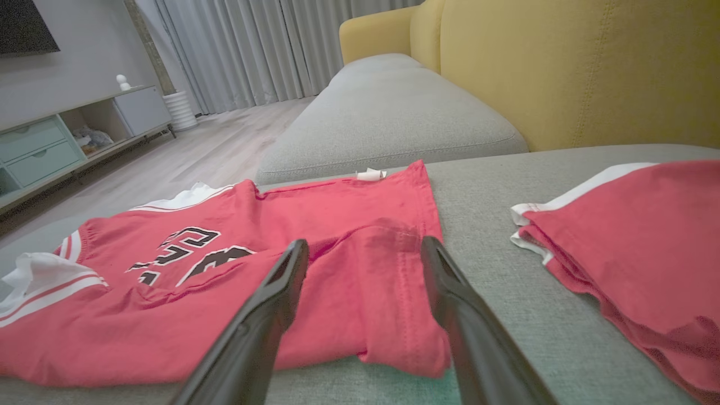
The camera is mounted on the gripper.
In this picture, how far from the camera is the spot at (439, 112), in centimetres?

59.3 centimetres.

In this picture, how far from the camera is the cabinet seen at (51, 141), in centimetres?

160.9 centimetres.

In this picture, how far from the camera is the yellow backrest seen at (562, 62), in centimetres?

43.0 centimetres.

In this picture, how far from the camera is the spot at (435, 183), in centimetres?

29.8 centimetres.

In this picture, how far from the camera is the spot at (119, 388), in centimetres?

15.4 centimetres.

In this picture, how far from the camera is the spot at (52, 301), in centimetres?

19.7 centimetres.

